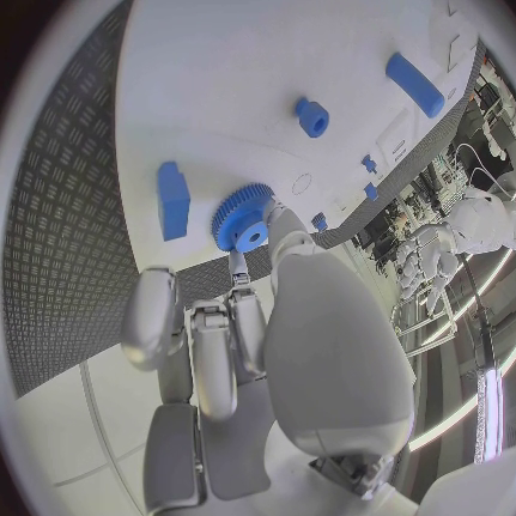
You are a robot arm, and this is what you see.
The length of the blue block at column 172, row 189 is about 3.1 cm.
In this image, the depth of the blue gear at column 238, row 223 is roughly 12.1 cm.
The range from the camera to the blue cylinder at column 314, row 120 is 6.0 cm.
